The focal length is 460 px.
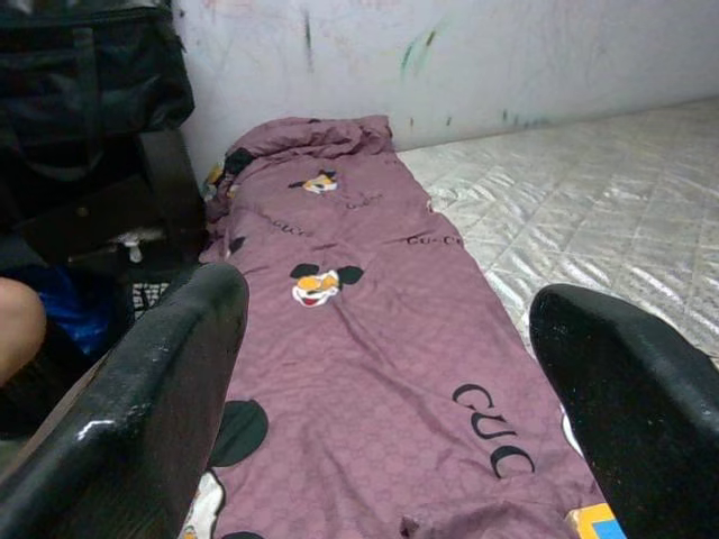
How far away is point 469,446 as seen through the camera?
46.3 centimetres

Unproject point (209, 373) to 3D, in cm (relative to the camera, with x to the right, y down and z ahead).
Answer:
(-2.6, 1.8, 7.8)

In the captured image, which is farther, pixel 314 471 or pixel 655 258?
pixel 655 258

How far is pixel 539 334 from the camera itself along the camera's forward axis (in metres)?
0.100

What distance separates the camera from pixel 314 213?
1015mm

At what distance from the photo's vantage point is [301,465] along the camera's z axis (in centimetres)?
48.1

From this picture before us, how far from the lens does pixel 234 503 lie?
458 mm

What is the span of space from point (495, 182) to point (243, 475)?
0.910m

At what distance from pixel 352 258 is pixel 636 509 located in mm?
775

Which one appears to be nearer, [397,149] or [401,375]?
[401,375]

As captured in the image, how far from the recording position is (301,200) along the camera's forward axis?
1.089 metres

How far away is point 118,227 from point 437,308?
76.9 cm

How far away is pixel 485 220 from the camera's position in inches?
37.68

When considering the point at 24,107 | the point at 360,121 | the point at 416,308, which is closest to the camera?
the point at 416,308

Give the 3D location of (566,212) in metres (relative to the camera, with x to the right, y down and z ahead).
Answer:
(0.430, -0.115, 0.945)

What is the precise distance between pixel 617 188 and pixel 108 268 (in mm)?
1190

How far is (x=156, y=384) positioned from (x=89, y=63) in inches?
39.10

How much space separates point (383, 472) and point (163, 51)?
2.944 ft

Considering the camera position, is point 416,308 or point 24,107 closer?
point 416,308

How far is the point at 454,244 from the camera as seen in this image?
2.780 feet

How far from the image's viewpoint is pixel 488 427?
1.578 feet

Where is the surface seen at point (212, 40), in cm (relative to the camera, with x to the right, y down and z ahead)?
(-39.8, -61.2, 122.0)

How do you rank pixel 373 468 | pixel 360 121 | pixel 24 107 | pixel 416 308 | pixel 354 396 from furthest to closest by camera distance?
pixel 360 121 → pixel 24 107 → pixel 416 308 → pixel 354 396 → pixel 373 468
